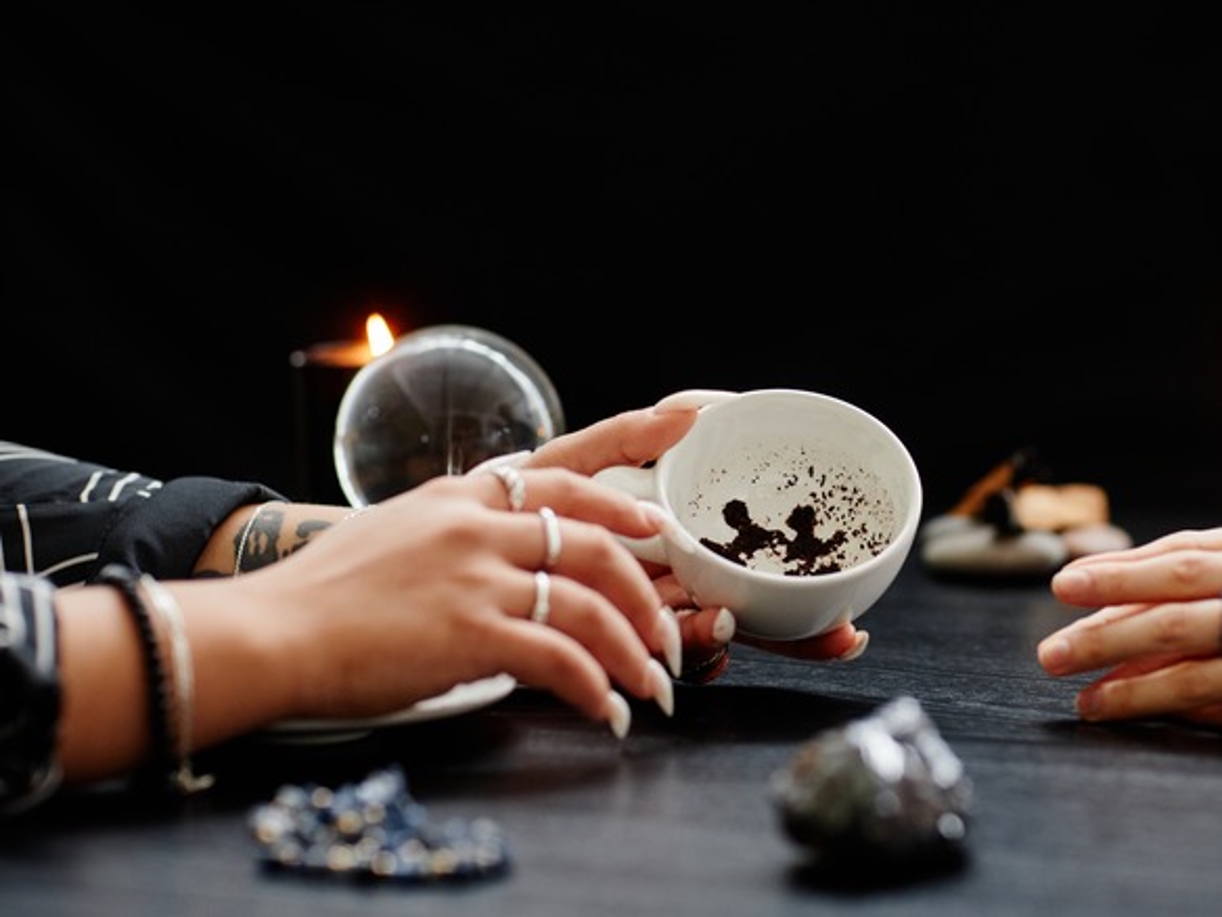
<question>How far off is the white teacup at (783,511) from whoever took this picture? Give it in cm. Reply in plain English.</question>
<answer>The depth is 104.5 cm.</answer>
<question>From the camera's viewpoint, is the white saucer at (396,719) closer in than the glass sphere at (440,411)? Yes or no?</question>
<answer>yes</answer>
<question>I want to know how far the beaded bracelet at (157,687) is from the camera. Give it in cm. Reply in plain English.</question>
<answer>89.3 cm.</answer>
